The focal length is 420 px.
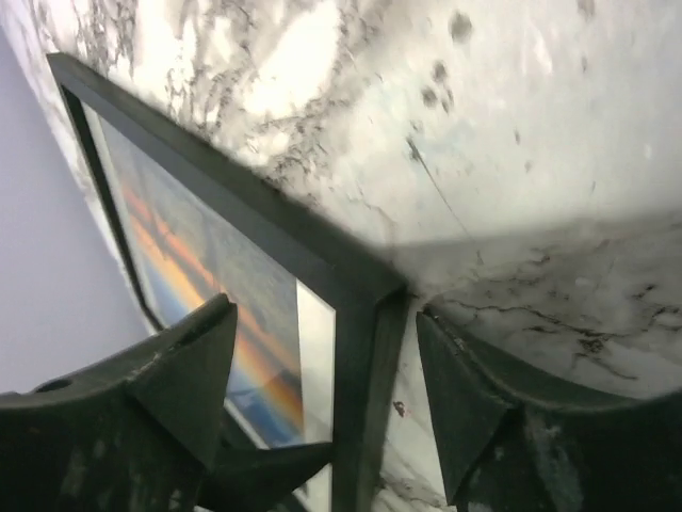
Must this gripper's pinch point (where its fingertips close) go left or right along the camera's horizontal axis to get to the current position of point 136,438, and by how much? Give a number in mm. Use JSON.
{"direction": "left", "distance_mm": 33}

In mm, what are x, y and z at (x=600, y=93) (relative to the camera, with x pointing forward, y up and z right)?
(83, 34, 52)

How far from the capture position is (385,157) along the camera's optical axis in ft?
0.445

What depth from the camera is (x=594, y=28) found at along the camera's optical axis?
0.080m

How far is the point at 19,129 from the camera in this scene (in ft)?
2.194

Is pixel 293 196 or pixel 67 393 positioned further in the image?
pixel 293 196

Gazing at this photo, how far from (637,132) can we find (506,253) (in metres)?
0.043

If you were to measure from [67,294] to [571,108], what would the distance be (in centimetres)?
81.1

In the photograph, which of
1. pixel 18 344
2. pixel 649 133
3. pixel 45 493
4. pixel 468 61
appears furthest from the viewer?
pixel 18 344

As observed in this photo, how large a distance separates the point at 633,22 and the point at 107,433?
11.7 centimetres

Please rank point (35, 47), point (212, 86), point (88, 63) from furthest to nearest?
point (35, 47) → point (88, 63) → point (212, 86)

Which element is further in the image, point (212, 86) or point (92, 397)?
point (212, 86)

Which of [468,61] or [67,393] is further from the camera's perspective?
[468,61]

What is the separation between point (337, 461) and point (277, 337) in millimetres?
83

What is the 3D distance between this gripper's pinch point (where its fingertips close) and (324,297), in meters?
0.020

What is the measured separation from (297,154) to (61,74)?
0.337 meters

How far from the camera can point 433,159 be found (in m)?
0.121

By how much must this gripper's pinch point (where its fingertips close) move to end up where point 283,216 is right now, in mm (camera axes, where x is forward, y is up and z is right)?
(33, 38, -20)

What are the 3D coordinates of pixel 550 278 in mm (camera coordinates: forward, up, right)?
(109, -5, 54)

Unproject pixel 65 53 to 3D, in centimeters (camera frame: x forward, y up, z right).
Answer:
(39.2, 19.5, -26.5)

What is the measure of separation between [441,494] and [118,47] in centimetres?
33.5

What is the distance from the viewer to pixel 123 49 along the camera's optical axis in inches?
10.94

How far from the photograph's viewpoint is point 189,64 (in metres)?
0.213

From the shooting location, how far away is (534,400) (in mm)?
66

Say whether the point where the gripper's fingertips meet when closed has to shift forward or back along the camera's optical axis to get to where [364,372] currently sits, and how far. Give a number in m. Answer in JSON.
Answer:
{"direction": "forward", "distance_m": 0.020}

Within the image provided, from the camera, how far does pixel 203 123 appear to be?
0.752 feet

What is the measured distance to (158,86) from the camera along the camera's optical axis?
0.841 feet
